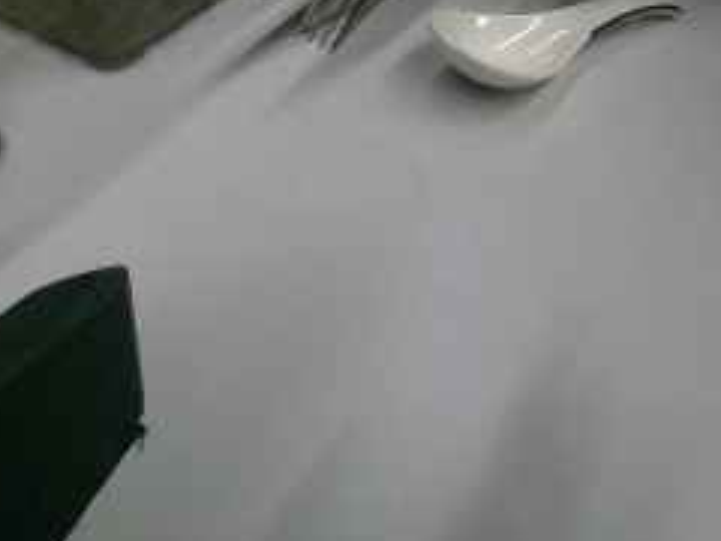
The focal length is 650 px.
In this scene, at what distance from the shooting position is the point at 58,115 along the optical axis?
0.204 metres

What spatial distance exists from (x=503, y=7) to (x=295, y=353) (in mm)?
181

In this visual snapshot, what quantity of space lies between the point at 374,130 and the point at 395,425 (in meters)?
0.100

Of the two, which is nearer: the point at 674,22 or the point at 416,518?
the point at 416,518

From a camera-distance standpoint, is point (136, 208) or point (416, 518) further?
point (136, 208)

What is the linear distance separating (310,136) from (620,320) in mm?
108

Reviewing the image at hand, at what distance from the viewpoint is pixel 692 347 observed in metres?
0.168

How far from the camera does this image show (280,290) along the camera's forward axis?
0.559 feet

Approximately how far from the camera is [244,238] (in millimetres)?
180

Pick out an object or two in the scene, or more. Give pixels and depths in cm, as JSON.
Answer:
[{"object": "fork", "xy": [352, 4], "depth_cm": 25.0}, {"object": "white ceramic spoon", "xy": [527, 37], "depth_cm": 22.8}]

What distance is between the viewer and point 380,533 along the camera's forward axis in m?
0.135

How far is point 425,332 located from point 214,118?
9.9 cm

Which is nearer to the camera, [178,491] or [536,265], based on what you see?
[178,491]

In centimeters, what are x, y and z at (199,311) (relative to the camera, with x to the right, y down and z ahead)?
(-4.0, 1.0, 16.5)

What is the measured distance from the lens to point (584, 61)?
24.4 centimetres

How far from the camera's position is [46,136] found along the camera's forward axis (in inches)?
7.80

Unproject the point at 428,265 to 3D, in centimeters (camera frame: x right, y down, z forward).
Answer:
(1.9, -0.1, 17.8)

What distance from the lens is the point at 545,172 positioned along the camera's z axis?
0.204 metres
